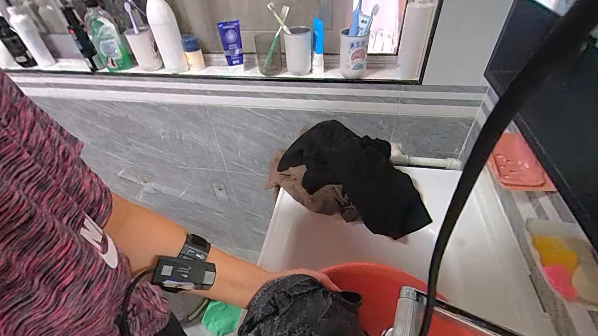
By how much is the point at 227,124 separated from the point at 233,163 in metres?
0.185

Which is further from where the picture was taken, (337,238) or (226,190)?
(226,190)

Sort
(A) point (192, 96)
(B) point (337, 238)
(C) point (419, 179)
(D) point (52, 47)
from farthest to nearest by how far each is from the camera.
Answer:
(D) point (52, 47) → (A) point (192, 96) → (C) point (419, 179) → (B) point (337, 238)

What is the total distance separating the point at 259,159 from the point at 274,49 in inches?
15.57

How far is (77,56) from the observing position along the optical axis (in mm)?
1070

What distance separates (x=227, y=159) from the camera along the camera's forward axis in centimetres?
111.0

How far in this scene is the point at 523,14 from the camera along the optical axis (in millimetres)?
453

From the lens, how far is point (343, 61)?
2.675 feet

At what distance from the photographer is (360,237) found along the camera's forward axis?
0.654 m

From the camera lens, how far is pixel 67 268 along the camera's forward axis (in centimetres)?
23.8

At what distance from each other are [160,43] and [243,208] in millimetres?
748

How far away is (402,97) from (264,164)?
0.541 m

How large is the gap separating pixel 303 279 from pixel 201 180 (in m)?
0.954

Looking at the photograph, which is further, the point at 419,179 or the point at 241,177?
the point at 241,177

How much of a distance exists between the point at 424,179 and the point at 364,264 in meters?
0.385

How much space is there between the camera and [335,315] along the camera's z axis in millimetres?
377

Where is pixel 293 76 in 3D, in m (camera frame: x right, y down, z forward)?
(-0.016, -0.284, 0.873)

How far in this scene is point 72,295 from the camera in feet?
0.792

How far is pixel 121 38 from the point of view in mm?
906

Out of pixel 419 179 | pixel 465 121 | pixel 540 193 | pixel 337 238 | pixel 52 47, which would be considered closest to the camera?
pixel 540 193

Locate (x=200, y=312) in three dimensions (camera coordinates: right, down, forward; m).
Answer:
(-0.437, 0.644, 1.245)

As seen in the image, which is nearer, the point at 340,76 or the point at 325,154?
the point at 325,154

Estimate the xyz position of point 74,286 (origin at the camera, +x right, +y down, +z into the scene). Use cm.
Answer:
(-19.5, 10.3, 24.3)
